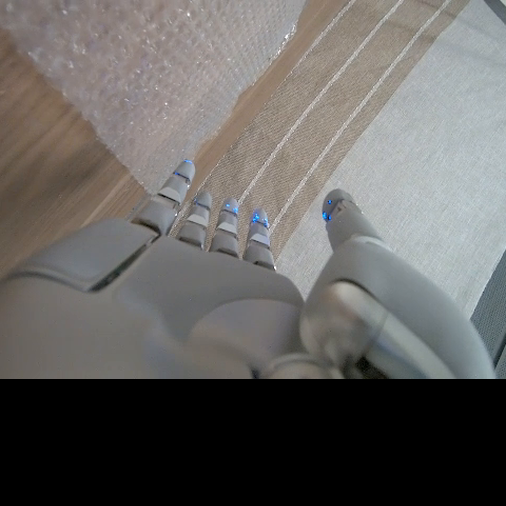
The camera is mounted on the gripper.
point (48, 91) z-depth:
11.5 centimeters
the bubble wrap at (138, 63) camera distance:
15.7 centimeters
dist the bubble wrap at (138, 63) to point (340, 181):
60.9 centimeters
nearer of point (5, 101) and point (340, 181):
Point (5, 101)
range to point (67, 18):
10.4 centimeters
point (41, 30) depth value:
9.8 centimeters
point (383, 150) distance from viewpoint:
70.5 centimeters
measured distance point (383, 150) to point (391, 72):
23.6 centimeters
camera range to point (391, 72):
74.4 centimeters
